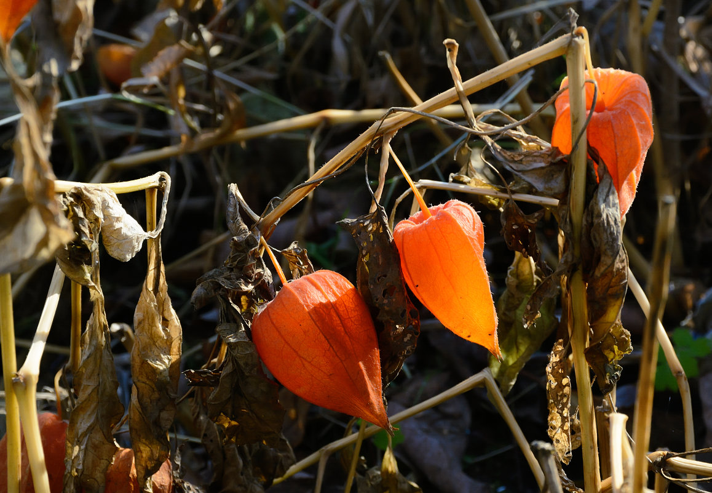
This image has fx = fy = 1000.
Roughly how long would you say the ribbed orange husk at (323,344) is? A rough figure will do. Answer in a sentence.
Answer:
It's 51 millimeters long.
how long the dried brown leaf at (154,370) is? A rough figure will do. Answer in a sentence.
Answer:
My estimate is 76 millimeters.
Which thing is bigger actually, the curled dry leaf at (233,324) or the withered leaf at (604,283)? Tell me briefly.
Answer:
The curled dry leaf, in real size.
